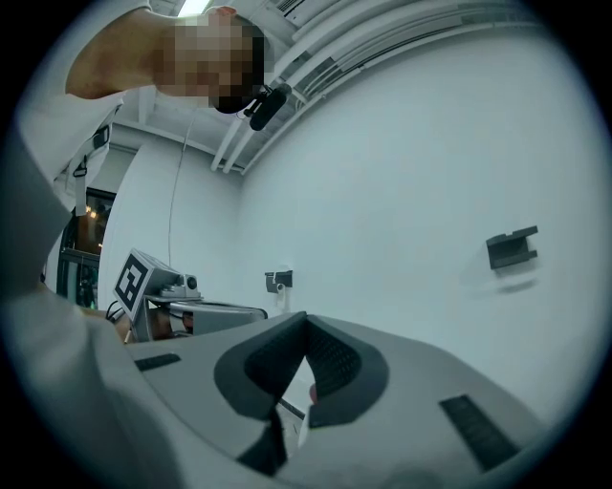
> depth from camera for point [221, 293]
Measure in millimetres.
1435 mm
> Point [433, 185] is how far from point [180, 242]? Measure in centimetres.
206.1 cm
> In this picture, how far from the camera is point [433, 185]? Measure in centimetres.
44.0 cm
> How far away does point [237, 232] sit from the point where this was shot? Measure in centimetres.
172.2 cm
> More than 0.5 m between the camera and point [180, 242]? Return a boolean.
true
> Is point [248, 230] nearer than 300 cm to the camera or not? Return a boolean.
true
